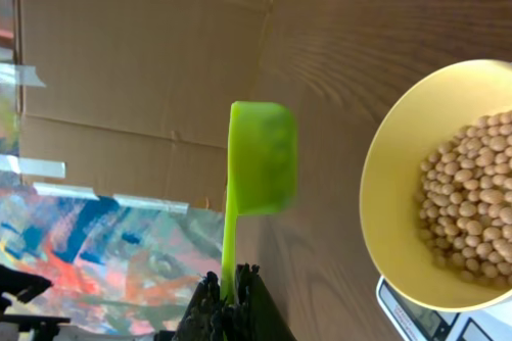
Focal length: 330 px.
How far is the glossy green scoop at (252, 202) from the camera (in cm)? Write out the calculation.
Real span ≈ 2.1 cm
Endpoints: (226, 201), (286, 204)
Span in pixels = √((286 − 226)² + (204 − 201)²) = 60 px
Depth = focal length × real span ÷ span in pixels = 330 × 2.1 ÷ 60 = 11.6 cm
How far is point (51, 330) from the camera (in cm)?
56.4
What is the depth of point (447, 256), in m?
0.186
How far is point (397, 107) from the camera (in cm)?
19.6
